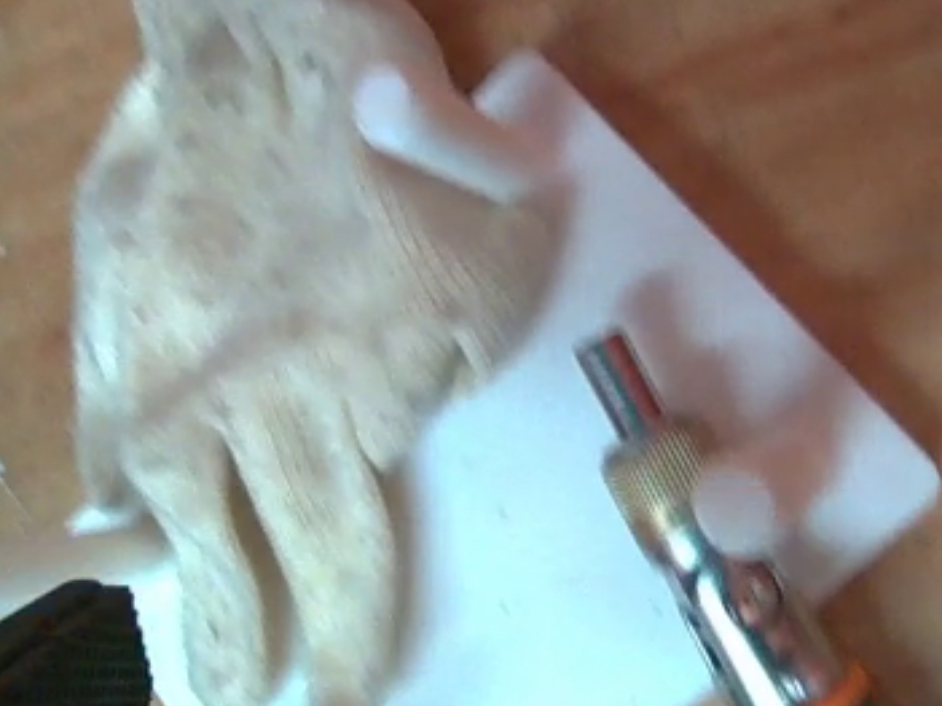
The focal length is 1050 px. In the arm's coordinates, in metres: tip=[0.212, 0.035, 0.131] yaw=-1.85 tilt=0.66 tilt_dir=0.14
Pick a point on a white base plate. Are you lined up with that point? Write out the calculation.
White base plate: pixel (551, 661)
Going straight down, the gripper lands at: (684, 555)
Error right in the image ≈ -0.039 m
Error up in the image ≈ -0.030 m
Image right, in the arm's axes = (cos(yaw), sin(yaw)) = (cos(-1.85), sin(-1.85)) = (-0.276, -0.961)
Image up, in the arm's axes = (-sin(yaw), cos(yaw)) = (0.961, -0.276)
Move = error right · image right + error up · image up = -0.039 · (-0.276, -0.961) + (-0.030) · (0.961, -0.276) = (-0.018, 0.046) m
Target = tip + move = (0.212, 0.035) + (-0.018, 0.046) = (0.194, 0.081) m
Length of the move = √((-0.018)² + 0.046²) = 0.049 m
Lined up (within 0.02 m)? 0.049 ≥ 0.02, so no
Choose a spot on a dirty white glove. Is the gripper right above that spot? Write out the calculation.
Dirty white glove: pixel (288, 296)
Going straight down, the gripper lands at: (684, 555)
Error right in the image ≈ -0.088 m
Error up in the image ≈ 0.041 m
Image right, in the arm's axes = (cos(yaw), sin(yaw)) = (cos(-1.85), sin(-1.85)) = (-0.276, -0.961)
Image up, in the arm's axes = (-sin(yaw), cos(yaw)) = (0.961, -0.276)
Move = error right · image right + error up · image up = -0.088 · (-0.276, -0.961) + 0.041 · (0.961, -0.276) = (0.064, 0.073) m
Target = tip + move = (0.212, 0.035) + (0.064, 0.073) = (0.276, 0.108) m
Length of the move = √(0.064² + 0.073²) = 0.097 m
Lined up (within 0.02 m)? 0.097 ≥ 0.02, so no
